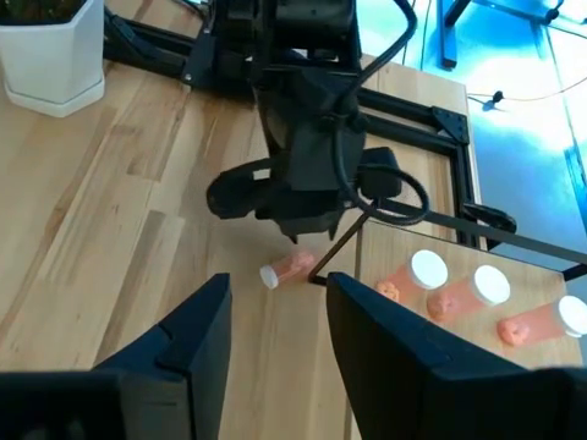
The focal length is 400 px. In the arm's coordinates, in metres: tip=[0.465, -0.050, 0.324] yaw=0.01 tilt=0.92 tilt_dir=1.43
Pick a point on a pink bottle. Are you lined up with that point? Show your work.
Pink bottle: at (561, 318)
Where the gripper would land if lowered vertically: (192, 409)
Error right in the picture ~ 0.236 m
Error up in the picture ~ 0.044 m
Picture right, in the arm's axes = (cos(yaw), sin(yaw)) = (cos(0.01), sin(0.01)) = (1.000, 0.010)
Picture up, in the arm's axes = (-sin(yaw), cos(yaw)) = (-0.010, 1.000)
Move = error right * picture right + error up * picture up = 0.236 * (1.000, 0.010) + 0.044 * (-0.010, 1.000) = (0.236, 0.046) m
Target = tip + move = (0.465, -0.050) + (0.236, 0.046) = (0.701, -0.004) m
Length of the move = sqrt(0.236**2 + 0.046**2) = 0.240 m
Lined up (within 0.02 m)? 0.240 >= 0.02, so no
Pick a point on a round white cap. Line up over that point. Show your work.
Round white cap: at (428, 267)
Where the gripper would land if lowered vertically: (192, 409)
Error right in the picture ~ 0.138 m
Error up in the picture ~ 0.072 m
Picture right, in the arm's axes = (cos(yaw), sin(yaw)) = (cos(0.01), sin(0.01)) = (1.000, 0.010)
Picture up, in the arm's axes = (-sin(yaw), cos(yaw)) = (-0.010, 1.000)
Move = error right * picture right + error up * picture up = 0.138 * (1.000, 0.010) + 0.072 * (-0.010, 1.000) = (0.137, 0.073) m
Target = tip + move = (0.465, -0.050) + (0.137, 0.073) = (0.602, 0.023) m
Length of the move = sqrt(0.137**2 + 0.073**2) = 0.155 m
Lined up already (within 0.02 m)? 0.155 >= 0.02, so no
